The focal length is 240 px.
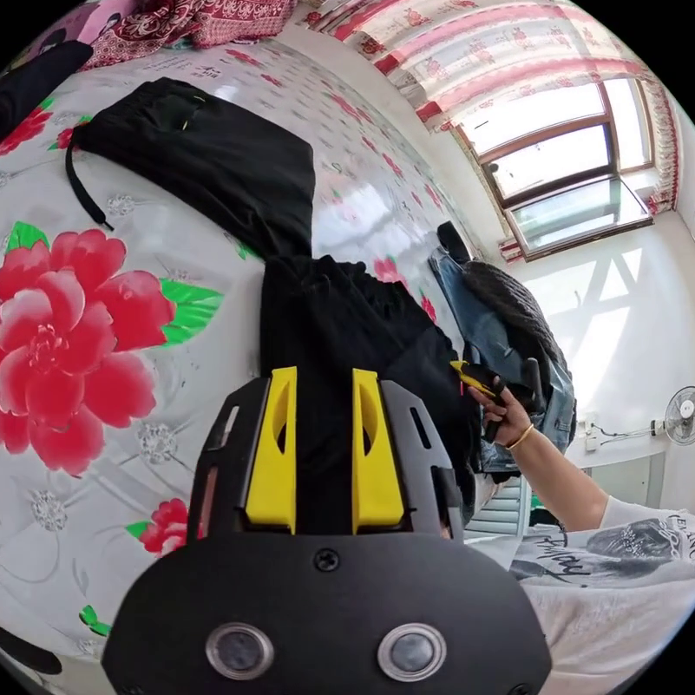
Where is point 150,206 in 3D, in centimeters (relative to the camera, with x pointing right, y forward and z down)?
(-19.6, 17.4, -15.1)

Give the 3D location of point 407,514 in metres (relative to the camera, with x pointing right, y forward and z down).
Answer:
(0.018, 0.058, 0.047)

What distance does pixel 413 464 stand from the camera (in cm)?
7.2

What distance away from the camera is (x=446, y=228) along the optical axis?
3.093 ft

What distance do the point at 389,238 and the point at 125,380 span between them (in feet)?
1.92

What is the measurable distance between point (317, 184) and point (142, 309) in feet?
1.30

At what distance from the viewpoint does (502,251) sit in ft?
6.92

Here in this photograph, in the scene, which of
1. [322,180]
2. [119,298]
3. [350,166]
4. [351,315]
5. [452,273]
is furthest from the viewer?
[452,273]

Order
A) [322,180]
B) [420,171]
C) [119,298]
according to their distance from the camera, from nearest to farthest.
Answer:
[119,298]
[322,180]
[420,171]

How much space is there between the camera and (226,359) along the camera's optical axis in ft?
0.67

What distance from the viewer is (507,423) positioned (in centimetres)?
38.4

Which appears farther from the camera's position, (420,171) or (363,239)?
(420,171)

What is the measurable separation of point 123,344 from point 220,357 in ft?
0.28

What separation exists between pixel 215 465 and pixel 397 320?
0.41 m

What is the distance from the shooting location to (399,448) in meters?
0.08

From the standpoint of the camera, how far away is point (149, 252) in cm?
16.9

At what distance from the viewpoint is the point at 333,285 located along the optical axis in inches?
11.51

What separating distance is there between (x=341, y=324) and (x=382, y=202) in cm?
52.0

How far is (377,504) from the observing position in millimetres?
60

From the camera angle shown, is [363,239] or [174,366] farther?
[363,239]

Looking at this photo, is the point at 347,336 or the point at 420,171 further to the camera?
the point at 420,171

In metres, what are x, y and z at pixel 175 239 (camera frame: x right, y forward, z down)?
(-0.167, 0.191, -0.111)

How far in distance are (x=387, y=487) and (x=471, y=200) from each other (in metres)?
2.32
